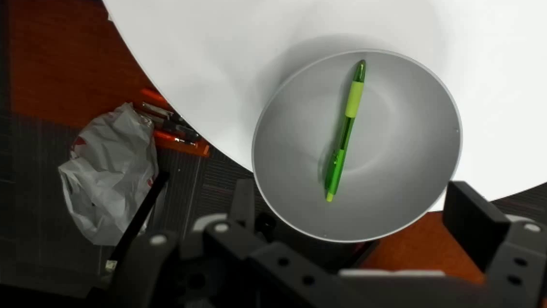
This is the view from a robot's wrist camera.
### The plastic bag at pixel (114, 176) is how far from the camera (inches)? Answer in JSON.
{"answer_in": 36.0}

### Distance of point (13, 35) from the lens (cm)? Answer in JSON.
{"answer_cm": 101.5}

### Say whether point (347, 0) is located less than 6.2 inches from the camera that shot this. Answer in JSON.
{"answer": false}

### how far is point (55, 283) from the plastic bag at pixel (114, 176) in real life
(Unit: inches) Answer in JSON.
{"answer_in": 32.2}

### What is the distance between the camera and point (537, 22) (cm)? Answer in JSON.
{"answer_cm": 30.6}

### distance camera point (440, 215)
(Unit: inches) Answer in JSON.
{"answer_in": 45.9}

